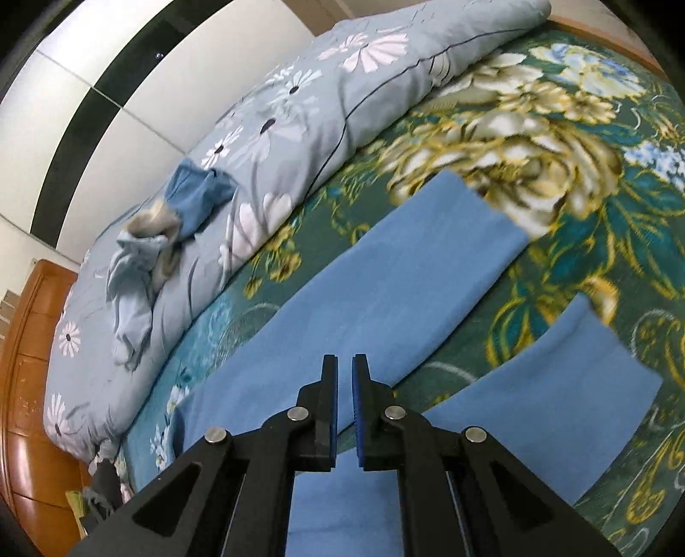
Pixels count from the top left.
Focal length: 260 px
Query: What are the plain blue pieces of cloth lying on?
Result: They are lying on the green and teal fabric with a flower pattern.
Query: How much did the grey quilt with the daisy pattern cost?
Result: The photo can't show what the quilt cost, so I can't tell.
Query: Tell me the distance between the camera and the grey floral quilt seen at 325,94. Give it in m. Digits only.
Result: 0.268
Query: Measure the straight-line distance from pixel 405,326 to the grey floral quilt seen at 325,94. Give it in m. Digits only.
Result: 0.302
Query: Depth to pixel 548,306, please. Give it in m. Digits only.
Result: 0.130
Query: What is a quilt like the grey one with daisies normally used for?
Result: It is normally used to keep a person warm in bed.
